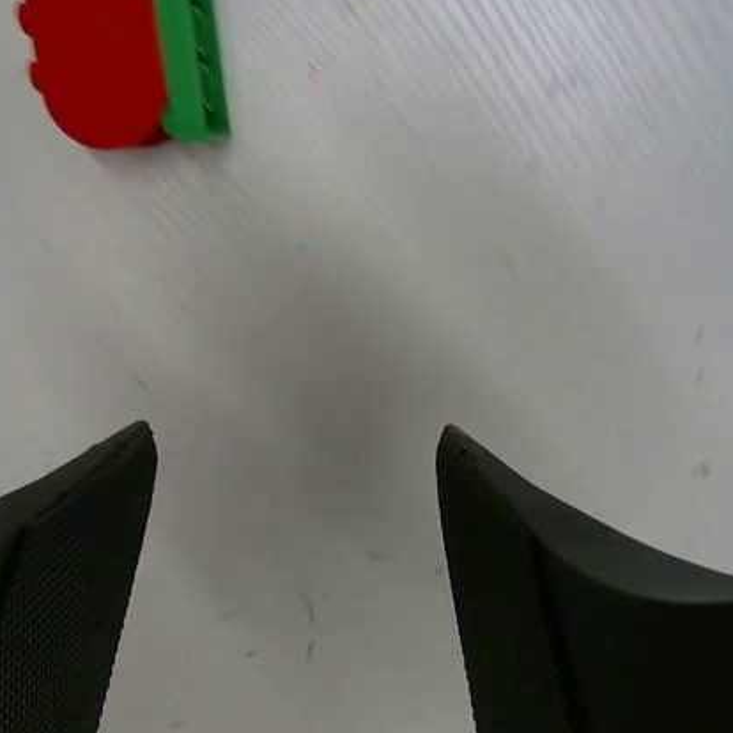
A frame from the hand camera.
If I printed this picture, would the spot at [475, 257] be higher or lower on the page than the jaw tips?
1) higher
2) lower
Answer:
1
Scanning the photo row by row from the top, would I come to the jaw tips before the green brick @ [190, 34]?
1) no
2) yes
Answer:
1
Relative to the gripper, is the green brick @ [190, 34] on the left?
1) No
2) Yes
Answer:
2
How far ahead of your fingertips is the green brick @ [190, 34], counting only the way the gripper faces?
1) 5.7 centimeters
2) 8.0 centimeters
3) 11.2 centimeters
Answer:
3
